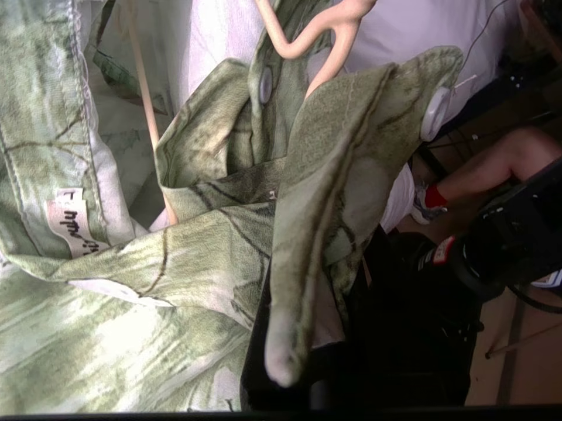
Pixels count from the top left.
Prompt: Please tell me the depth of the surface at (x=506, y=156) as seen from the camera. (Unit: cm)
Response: 115.5 centimetres.

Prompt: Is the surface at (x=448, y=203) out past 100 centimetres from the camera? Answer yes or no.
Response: Yes.

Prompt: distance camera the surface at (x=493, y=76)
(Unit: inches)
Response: 45.0 inches.

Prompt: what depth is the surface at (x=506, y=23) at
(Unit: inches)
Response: 39.3 inches.

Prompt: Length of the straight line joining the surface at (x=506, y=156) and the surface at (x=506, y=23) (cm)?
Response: 38.3 centimetres.

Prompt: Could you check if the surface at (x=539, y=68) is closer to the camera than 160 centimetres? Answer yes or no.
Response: Yes.

